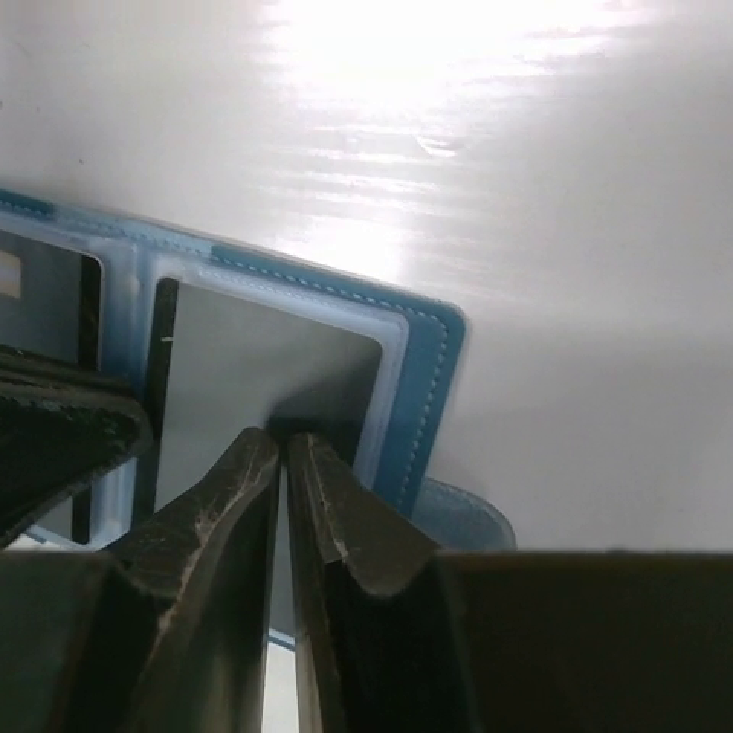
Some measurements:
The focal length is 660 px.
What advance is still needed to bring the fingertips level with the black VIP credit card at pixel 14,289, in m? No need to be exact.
Something like 0.04 meters.

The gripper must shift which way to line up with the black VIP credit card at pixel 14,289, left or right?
Hmm, left.

